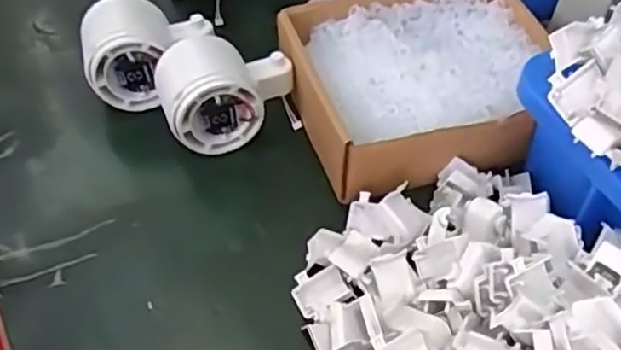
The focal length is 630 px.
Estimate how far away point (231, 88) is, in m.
0.379
